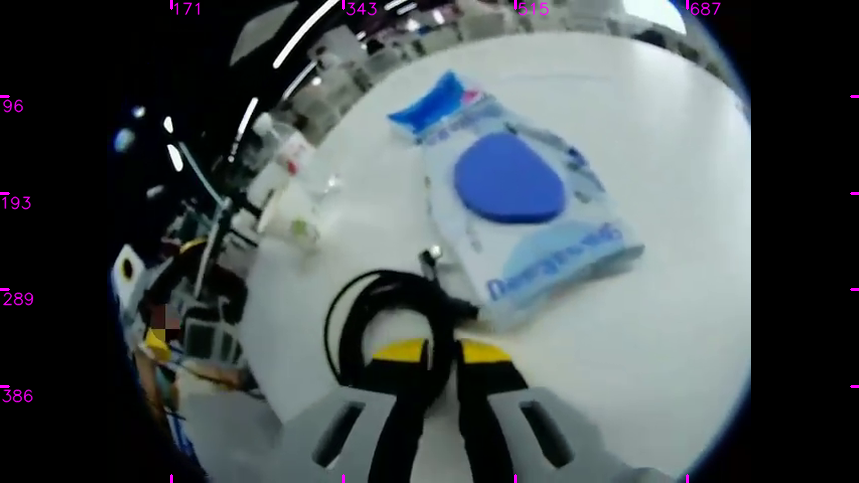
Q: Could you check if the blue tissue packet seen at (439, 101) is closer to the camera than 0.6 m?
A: Yes
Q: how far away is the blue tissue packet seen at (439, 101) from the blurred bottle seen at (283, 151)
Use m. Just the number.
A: 0.239
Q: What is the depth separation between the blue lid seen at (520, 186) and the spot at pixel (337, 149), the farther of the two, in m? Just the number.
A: 0.267
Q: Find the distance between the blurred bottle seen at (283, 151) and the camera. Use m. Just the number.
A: 0.228
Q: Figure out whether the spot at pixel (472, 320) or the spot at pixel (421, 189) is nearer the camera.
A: spot at pixel (472, 320)
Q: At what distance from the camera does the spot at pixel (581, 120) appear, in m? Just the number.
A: 0.160
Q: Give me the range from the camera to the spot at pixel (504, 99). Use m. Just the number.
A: 0.229
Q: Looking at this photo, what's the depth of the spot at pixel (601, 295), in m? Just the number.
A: 0.097
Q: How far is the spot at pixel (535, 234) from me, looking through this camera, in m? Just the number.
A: 0.125
